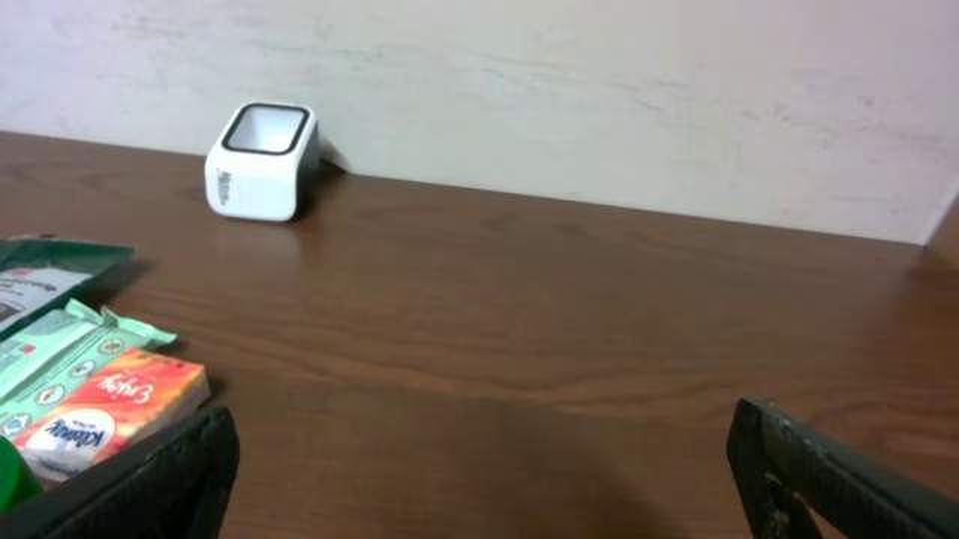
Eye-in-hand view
Would the gripper have to move left or right to meet the red packet?
left
How far is the red packet in front of your fingers, counting only the direction they point (inches)?
5.3 inches
